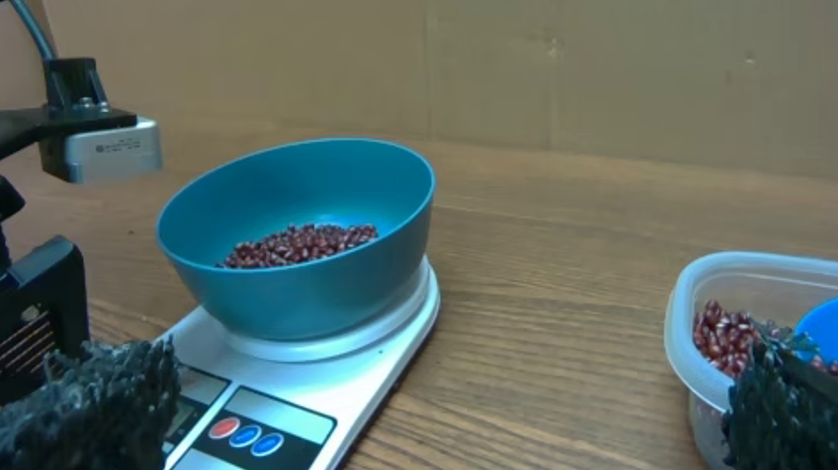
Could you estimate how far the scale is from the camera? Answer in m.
0.309
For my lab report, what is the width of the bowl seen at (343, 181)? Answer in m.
0.135
